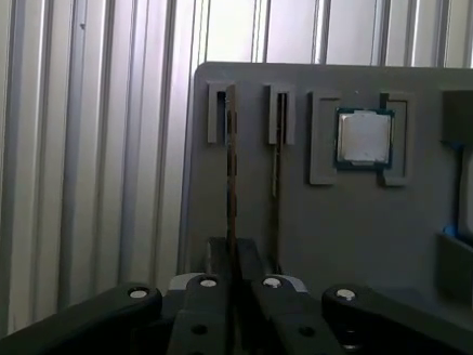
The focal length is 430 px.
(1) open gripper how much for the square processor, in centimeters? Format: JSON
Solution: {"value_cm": 3.4}
